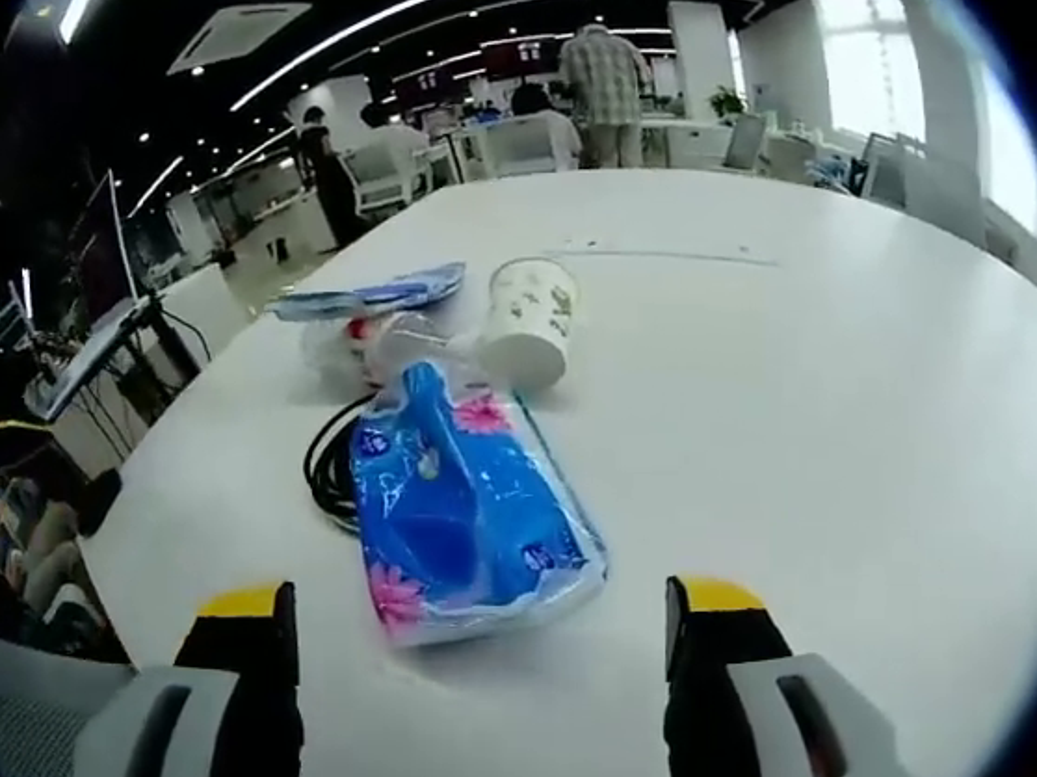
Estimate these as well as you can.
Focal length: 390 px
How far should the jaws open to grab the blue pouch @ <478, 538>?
9.6 centimeters
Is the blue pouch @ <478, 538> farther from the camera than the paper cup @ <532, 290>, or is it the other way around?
The paper cup
